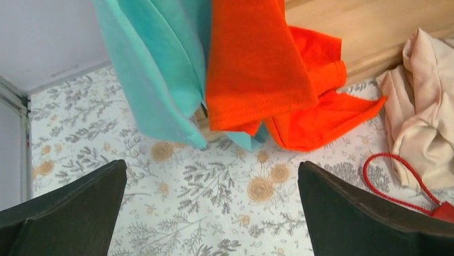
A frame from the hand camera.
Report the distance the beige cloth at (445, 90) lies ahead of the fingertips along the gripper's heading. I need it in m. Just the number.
0.222
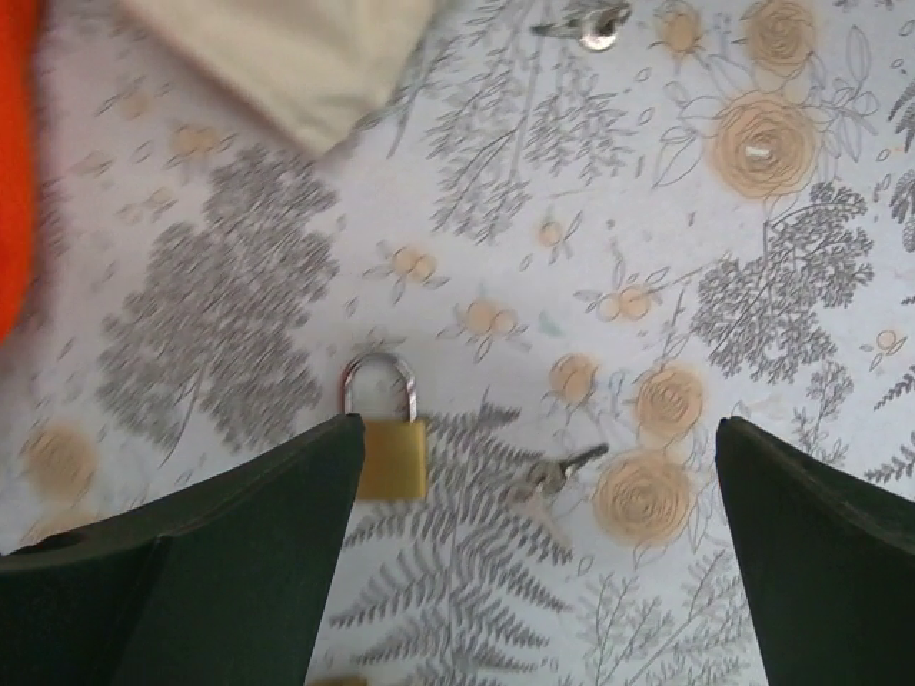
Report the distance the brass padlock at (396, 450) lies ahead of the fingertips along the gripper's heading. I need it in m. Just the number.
0.040
